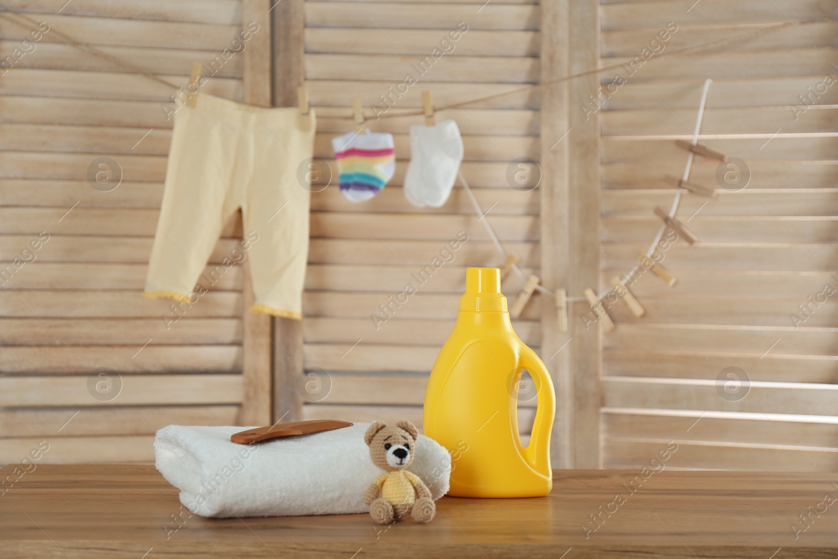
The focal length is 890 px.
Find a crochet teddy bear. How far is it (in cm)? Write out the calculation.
Position in the image: (396, 475)
Edge pixels: (385, 423), (403, 515)
Apparent span = sqrt((403 - 385)^2 + (515 - 423)^2) = 94 px
True span: about 10.0 cm
Distance from the camera = focal length * true span / apparent span = 890 * 10.0 / 94 = 94.7 cm
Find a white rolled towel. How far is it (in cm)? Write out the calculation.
Position in the image: (283, 471)
Edge pixels: (157, 466), (448, 473)
Apparent span = sqrt((448 - 157)^2 + (473 - 466)^2) = 291 px
True span: about 31.6 cm
Distance from the camera = focal length * true span / apparent span = 890 * 31.6 / 291 = 96.6 cm
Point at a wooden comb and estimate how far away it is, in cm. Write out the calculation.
Position in the image: (287, 430)
Edge pixels: (230, 438), (351, 423)
Apparent span = sqrt((351 - 230)^2 + (438 - 423)^2) = 122 px
True span: about 14.2 cm
Distance from the camera = focal length * true span / apparent span = 890 * 14.2 / 122 = 103.6 cm
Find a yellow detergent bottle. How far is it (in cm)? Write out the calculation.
Position in the image: (488, 399)
Edge pixels: (473, 268), (501, 496)
Apparent span = sqrt((501 - 473)^2 + (496 - 268)^2) = 230 px
True span: about 27.0 cm
Distance from the camera = focal length * true span / apparent span = 890 * 27.0 / 230 = 104.5 cm
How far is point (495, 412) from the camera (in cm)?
103.4
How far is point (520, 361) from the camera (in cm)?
105.6
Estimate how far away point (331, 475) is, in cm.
96.0
